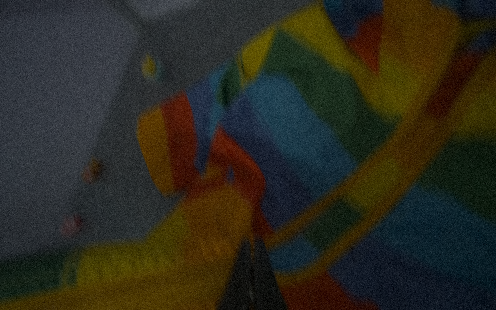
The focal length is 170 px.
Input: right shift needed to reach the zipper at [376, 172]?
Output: yes
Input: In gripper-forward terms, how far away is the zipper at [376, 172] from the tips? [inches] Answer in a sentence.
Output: The approach depth from the fingertips to the zipper at [376, 172] is about 2.6 inches.
